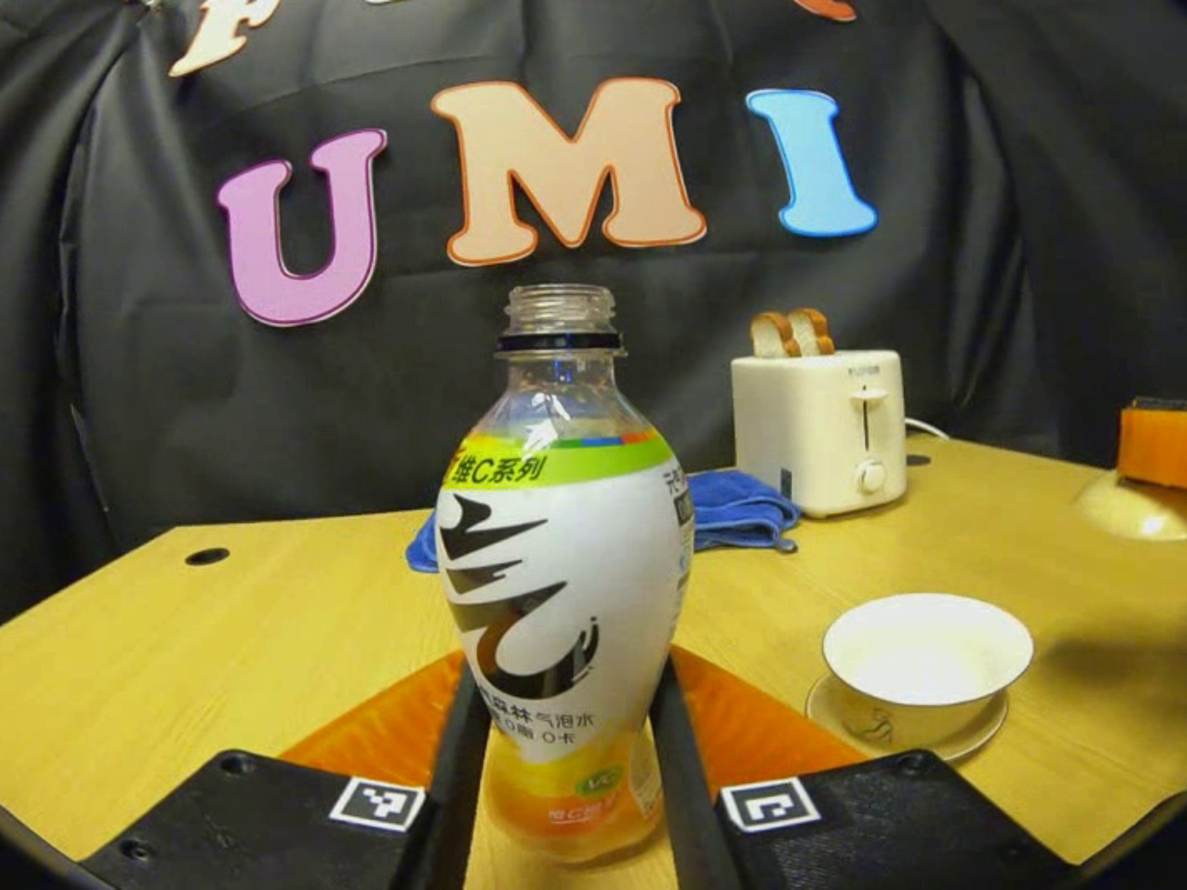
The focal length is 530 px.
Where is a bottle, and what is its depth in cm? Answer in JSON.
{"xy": [564, 505], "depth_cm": 9.3}
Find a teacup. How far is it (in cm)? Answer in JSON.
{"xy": [897, 705], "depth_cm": 11.2}
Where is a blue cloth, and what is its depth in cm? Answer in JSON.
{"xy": [742, 509], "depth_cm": 44.8}
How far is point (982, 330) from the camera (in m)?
0.661
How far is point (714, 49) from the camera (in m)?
0.658
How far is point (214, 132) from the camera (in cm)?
61.3
